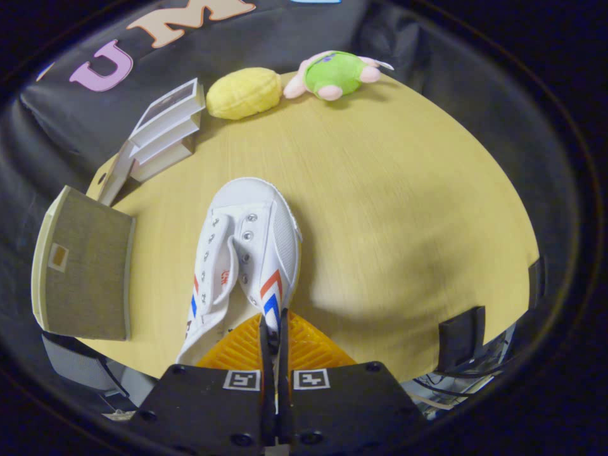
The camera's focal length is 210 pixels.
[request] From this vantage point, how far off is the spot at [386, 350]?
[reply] roughly 0.170 meters
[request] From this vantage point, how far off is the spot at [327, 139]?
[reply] roughly 0.290 meters
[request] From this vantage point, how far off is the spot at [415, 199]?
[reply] roughly 0.225 meters
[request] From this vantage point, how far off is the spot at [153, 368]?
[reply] roughly 0.198 meters
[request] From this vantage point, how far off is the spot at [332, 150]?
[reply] roughly 0.278 meters
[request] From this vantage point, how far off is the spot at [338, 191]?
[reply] roughly 0.250 meters
